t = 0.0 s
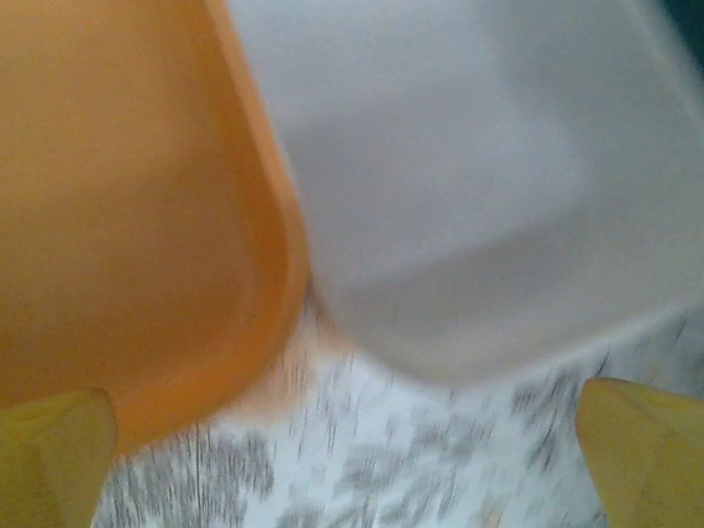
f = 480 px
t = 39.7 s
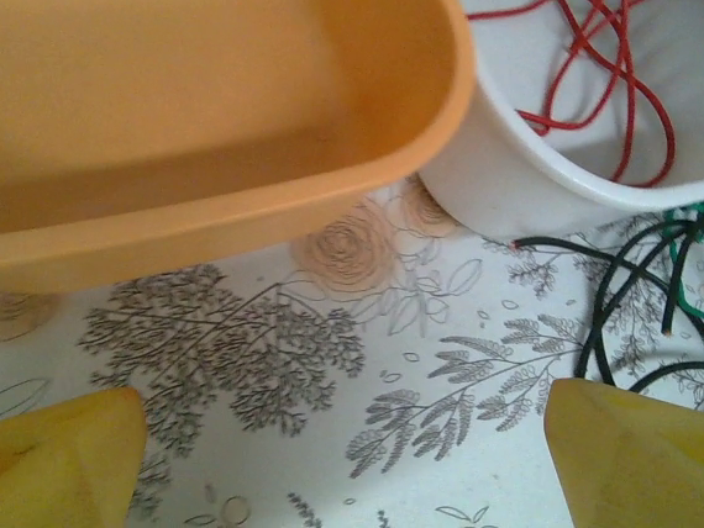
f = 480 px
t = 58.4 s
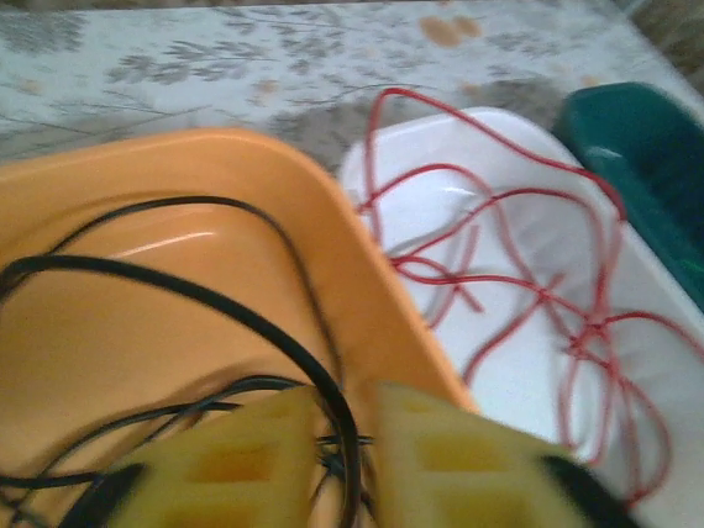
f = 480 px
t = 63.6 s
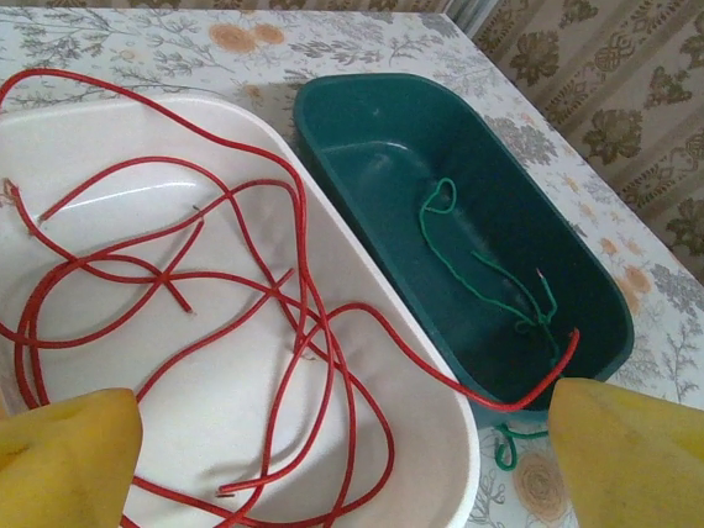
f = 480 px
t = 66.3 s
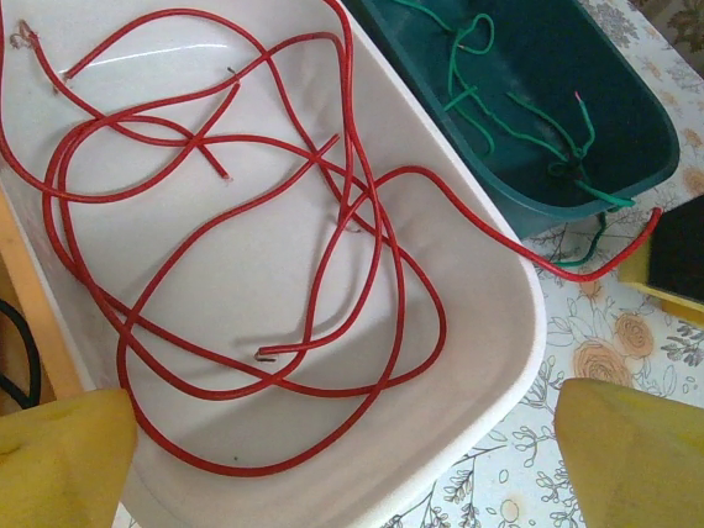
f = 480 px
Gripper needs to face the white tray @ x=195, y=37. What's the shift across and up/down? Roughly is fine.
77 mm left, 54 mm up.

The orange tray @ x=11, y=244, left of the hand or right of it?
Left.

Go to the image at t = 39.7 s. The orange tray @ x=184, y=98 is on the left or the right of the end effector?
Left.

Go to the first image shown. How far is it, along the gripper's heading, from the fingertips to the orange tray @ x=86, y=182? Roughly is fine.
124 mm.

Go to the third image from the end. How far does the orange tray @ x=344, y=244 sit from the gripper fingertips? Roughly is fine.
108 mm.

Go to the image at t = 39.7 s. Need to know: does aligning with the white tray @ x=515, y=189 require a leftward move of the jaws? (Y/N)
N.

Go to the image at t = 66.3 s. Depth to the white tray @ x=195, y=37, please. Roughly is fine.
257 mm.

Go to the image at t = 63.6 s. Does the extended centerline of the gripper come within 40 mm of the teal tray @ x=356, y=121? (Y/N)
Y.

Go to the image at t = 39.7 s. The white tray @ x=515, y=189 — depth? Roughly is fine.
146 mm.

